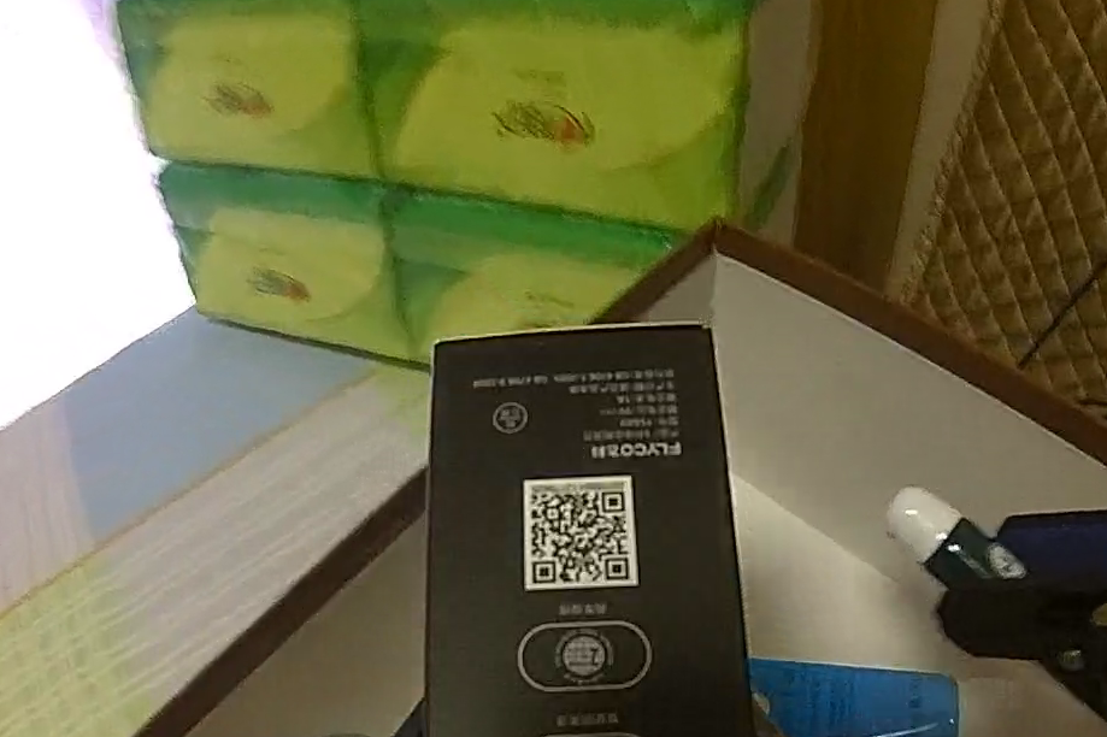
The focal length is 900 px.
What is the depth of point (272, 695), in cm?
19.5
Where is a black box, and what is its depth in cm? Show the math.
Position in the image: (592, 730)
Endpoints: (427, 638), (743, 637)
Span in pixels = sqrt((743 - 427)^2 + (638 - 637)^2) = 316 px
Physical span: about 4.2 cm
Depth = focal length * physical span / span in pixels = 900 * 4.2 / 316 = 12.0 cm
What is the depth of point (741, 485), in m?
0.329
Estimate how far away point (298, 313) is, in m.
0.365
